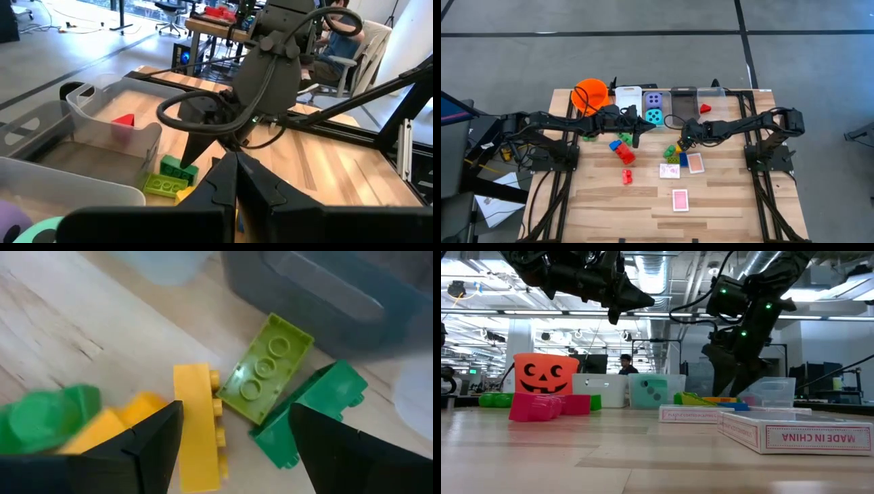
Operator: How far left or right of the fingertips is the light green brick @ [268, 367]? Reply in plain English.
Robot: 2.1 centimeters right.
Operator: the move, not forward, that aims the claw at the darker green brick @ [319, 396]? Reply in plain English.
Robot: Roughly 4.1 centimeters right and 0.5 centimeters up.
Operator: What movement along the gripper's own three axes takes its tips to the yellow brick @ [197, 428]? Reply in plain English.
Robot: Roughly 2.0 centimeters left, 0.7 centimeters down and 0.4 centimeters back.
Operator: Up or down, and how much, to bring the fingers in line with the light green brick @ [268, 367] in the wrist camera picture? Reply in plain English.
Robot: 1.2 centimeters up.
